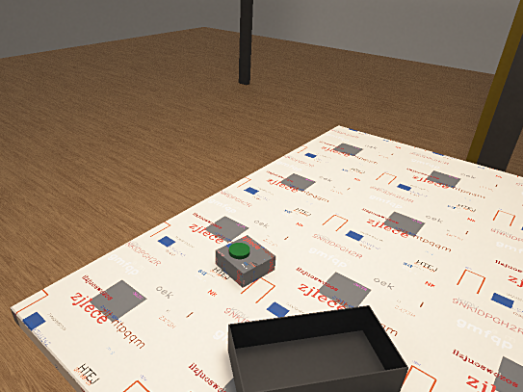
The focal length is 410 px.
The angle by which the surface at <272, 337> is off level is 90 deg.
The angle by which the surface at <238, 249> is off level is 1 deg.
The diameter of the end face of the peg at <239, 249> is 0.03 metres.
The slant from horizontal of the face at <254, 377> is 0 deg.
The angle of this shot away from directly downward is 59 deg.
